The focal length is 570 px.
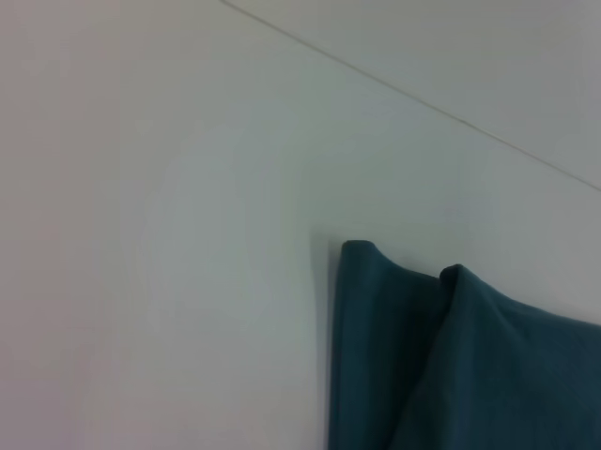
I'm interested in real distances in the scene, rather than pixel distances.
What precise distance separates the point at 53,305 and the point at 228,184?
8.7 centimetres

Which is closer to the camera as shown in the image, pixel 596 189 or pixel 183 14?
pixel 183 14

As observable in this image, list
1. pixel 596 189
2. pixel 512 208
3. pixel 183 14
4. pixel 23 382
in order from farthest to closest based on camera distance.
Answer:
1. pixel 596 189
2. pixel 512 208
3. pixel 183 14
4. pixel 23 382

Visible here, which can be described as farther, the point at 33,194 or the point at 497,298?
the point at 497,298

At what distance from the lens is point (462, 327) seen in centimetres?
26.0

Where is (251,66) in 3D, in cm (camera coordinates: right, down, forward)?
(-2.2, -8.1, 28.4)

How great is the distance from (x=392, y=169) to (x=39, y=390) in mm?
195

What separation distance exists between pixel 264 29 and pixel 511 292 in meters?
0.187

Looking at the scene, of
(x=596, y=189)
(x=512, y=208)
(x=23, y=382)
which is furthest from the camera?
(x=596, y=189)

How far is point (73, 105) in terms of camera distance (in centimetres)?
22.5

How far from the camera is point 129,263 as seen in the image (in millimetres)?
203

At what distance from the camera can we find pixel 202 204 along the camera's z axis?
0.230 m

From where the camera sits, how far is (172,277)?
208mm

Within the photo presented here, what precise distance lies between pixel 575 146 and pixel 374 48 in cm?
16.5

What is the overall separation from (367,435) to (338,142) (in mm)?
142

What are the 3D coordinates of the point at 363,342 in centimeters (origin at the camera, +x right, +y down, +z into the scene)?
(2.8, 4.6, 23.1)

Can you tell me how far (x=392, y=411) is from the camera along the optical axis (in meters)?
0.223

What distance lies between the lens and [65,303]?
0.611ft

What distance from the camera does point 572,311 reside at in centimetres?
30.7

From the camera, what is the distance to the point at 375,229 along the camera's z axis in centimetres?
26.8

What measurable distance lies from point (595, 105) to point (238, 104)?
319mm

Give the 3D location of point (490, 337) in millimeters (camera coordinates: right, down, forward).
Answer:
(91, 51, 267)

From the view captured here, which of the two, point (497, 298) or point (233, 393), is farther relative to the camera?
point (497, 298)
